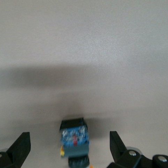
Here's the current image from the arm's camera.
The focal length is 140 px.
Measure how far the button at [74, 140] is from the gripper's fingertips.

Around 1.0 cm to the button at [74, 140].

